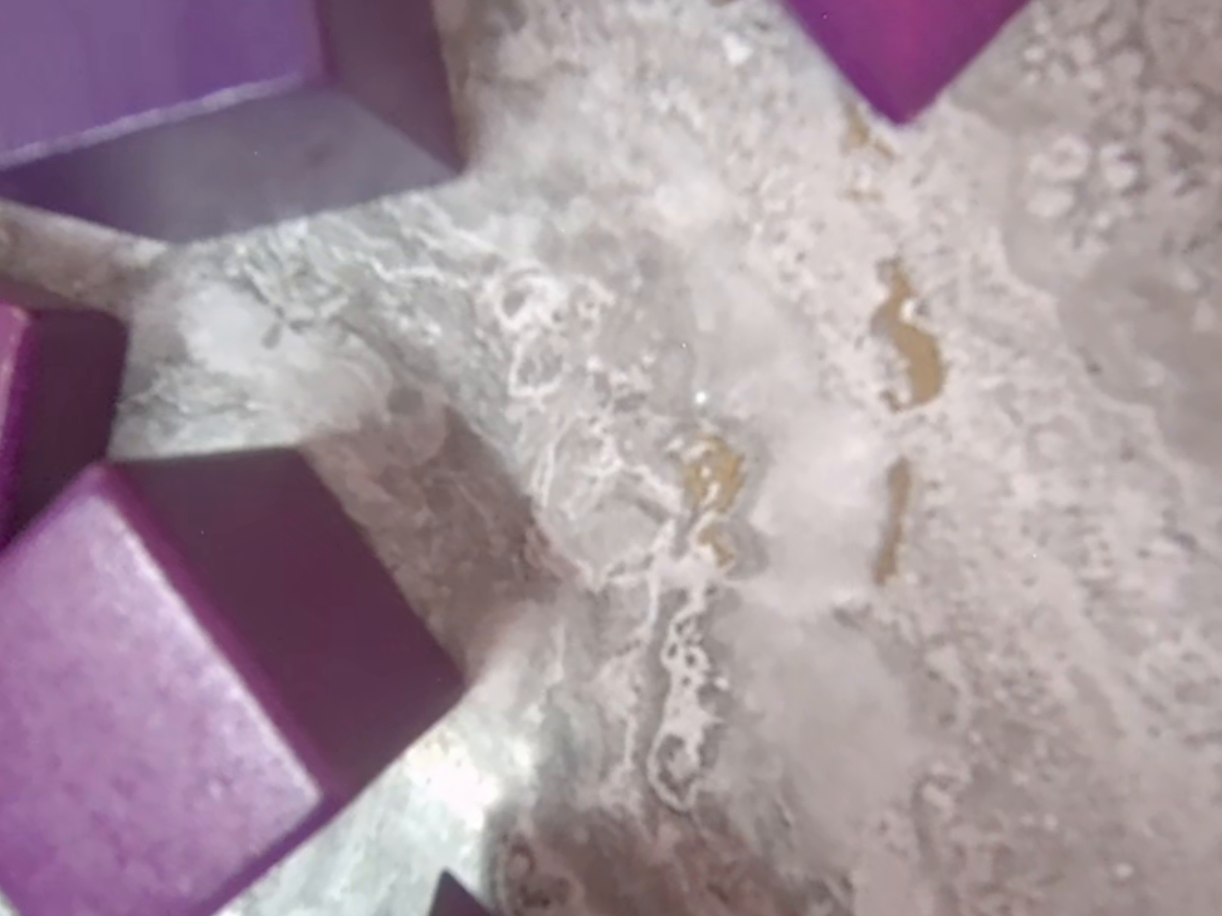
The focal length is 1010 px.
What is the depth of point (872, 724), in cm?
9.3
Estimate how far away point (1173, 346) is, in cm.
8.3
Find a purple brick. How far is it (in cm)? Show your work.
Location: (176, 678)
Opposite edges: (30, 528), (291, 848)
Size in pixels = sqrt((291 - 30)**2 + (848 - 528)**2) = 413 px
Real size ~ 2.9 cm
Depth = focal length * real size / size in pixels = 1010 * 2.9 / 413 = 7.1 cm
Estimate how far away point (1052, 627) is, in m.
0.088
